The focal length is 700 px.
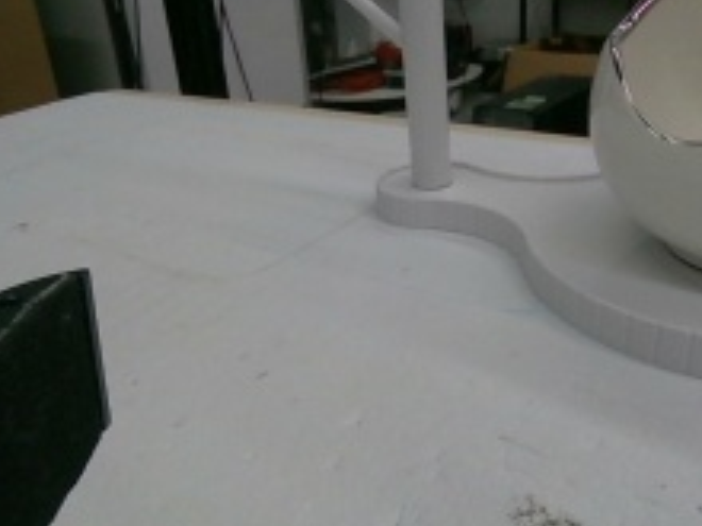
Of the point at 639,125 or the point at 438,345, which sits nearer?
the point at 639,125

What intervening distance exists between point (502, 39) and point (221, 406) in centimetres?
326.1

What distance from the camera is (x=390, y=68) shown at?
3.044m

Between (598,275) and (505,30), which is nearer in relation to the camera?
(598,275)

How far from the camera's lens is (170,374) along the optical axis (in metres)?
0.239

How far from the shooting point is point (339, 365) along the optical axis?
23.4cm

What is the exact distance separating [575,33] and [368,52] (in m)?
0.897

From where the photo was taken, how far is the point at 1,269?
1.107 ft

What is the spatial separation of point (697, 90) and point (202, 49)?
1.291 meters

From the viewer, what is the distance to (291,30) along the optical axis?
2.558 meters

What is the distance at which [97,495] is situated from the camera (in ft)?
0.619

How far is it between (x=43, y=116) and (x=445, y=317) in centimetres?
53.6

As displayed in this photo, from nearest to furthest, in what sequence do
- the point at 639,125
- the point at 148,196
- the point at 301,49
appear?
the point at 639,125, the point at 148,196, the point at 301,49

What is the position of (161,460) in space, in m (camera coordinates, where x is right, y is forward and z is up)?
(-0.054, 0.199, -0.057)

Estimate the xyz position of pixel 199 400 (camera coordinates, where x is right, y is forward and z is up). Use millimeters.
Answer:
(-49, 224, -44)

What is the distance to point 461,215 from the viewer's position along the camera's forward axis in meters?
0.321

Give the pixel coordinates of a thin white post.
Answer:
(422, 30)

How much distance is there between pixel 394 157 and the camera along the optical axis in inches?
16.96
